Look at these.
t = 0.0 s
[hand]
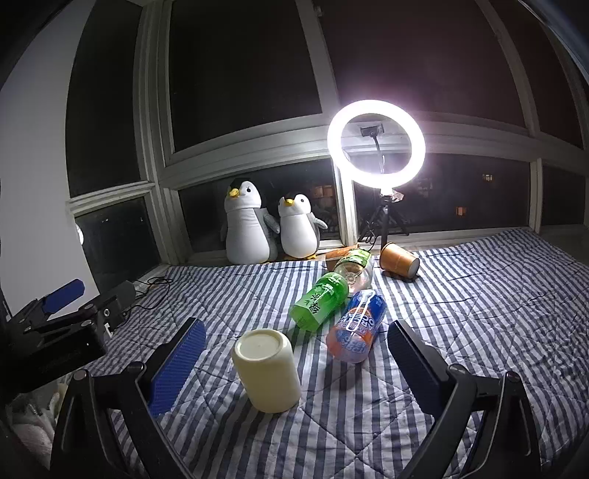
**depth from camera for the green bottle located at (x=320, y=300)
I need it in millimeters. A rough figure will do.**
396

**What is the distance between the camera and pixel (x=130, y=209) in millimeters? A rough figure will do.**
717

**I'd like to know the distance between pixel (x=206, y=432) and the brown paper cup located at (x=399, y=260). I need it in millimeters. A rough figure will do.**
507

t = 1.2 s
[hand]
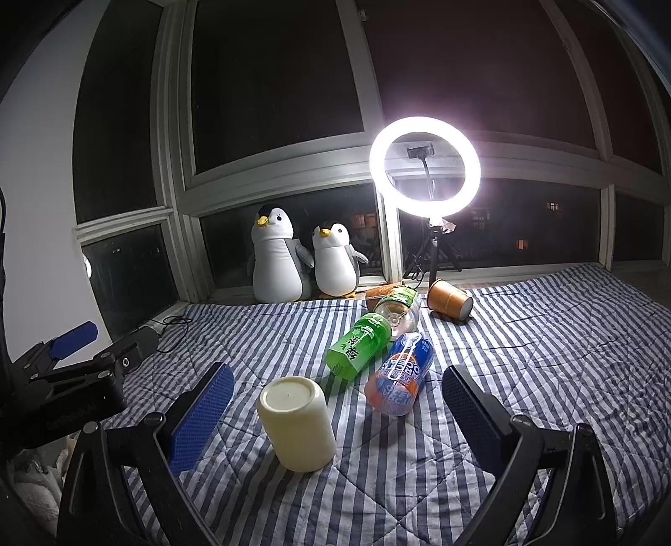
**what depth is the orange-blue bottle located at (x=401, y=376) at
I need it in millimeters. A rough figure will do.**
298

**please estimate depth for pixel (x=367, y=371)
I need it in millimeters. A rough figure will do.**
410

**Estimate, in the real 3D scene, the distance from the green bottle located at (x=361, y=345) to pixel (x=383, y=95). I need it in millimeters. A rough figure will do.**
691

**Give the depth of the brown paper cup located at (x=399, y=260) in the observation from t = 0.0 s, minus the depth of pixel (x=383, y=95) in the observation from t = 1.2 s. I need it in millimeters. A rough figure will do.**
-98

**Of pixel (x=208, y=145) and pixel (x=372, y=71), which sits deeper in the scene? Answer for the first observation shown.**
pixel (x=208, y=145)

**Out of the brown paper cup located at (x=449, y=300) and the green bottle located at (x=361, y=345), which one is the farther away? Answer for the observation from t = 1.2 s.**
brown paper cup

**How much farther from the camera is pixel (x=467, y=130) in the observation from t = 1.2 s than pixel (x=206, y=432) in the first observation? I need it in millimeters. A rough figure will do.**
365

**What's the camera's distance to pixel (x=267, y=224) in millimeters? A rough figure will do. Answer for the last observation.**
684

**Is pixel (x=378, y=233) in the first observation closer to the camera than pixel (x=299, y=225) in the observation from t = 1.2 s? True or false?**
true

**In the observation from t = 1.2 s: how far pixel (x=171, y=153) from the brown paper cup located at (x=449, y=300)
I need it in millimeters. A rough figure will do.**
1018

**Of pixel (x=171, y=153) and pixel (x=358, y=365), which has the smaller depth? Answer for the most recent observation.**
pixel (x=358, y=365)

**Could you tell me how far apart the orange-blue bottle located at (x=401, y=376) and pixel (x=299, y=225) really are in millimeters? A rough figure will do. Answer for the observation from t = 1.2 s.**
617

